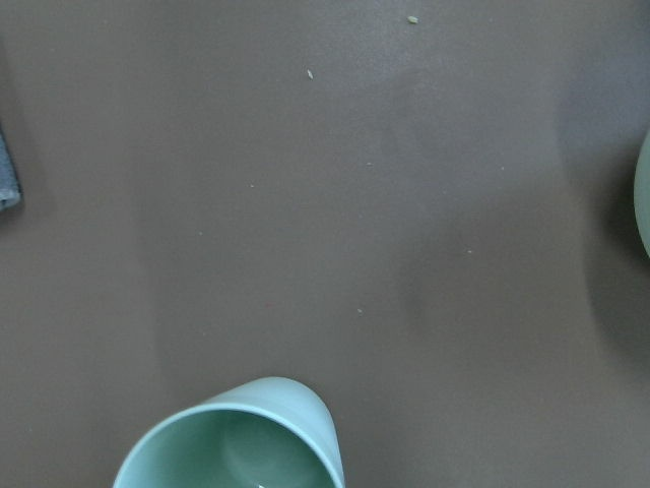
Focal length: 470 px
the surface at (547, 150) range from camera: 0.221 metres
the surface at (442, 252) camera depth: 0.223 metres
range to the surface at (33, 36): 0.249 metres
